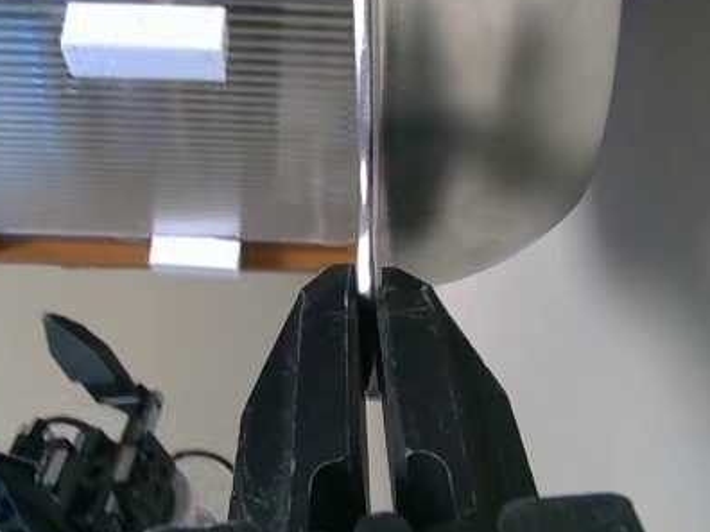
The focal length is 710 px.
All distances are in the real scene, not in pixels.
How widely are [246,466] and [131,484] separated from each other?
0.355 meters

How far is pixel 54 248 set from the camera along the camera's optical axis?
1.704 feet

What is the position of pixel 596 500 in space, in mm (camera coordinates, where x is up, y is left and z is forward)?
(-21, -21, 66)

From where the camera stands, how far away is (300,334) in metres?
0.089

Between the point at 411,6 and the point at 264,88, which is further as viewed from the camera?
the point at 264,88

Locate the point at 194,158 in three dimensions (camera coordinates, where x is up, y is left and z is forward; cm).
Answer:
(6.5, 9.7, 41.8)

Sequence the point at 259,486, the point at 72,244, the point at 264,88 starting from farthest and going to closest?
the point at 72,244 > the point at 264,88 > the point at 259,486

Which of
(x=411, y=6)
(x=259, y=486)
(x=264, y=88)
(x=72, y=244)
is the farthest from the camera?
(x=72, y=244)

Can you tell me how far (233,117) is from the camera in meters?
0.377

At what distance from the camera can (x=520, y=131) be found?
0.393 feet

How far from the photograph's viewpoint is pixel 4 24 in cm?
30.2

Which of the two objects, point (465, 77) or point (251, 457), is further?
point (465, 77)

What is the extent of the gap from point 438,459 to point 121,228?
482 millimetres

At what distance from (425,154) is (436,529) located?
2.51 inches

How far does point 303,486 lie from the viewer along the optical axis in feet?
0.225

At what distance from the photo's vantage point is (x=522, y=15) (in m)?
0.105

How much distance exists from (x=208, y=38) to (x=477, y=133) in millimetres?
210

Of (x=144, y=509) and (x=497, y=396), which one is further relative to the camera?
(x=144, y=509)

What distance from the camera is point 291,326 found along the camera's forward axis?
91 millimetres

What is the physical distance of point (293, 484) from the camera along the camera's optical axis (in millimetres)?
69

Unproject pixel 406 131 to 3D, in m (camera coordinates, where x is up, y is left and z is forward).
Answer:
(0.021, -0.008, 0.109)

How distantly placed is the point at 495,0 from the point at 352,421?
64 millimetres
